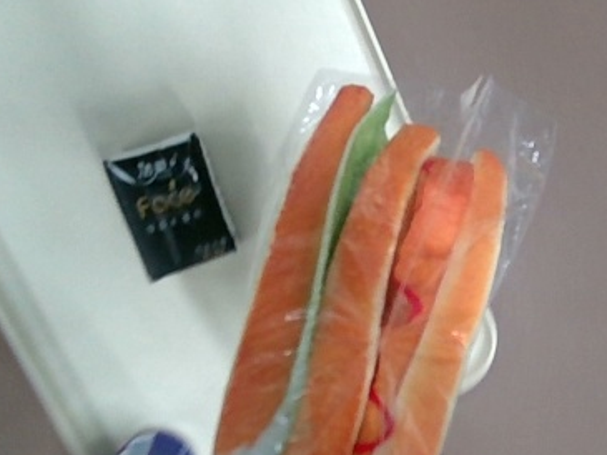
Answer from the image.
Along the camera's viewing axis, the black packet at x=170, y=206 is 14.6 inches out.
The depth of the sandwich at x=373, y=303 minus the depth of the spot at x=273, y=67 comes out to -10.2 inches.
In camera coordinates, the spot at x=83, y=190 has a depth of 15.6 inches.
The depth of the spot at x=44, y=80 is 15.2 inches.
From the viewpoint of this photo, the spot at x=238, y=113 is 15.4 inches away.
